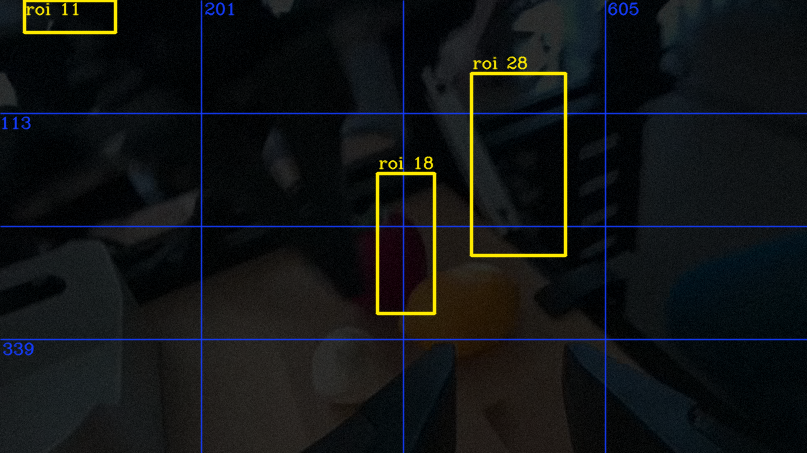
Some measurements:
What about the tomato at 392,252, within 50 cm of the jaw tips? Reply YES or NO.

YES

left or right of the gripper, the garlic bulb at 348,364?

Left

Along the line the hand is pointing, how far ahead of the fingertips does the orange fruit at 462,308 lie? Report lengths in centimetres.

Around 18.9 cm

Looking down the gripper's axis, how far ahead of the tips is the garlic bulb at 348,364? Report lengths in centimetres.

Around 16.9 cm

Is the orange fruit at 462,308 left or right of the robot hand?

Left

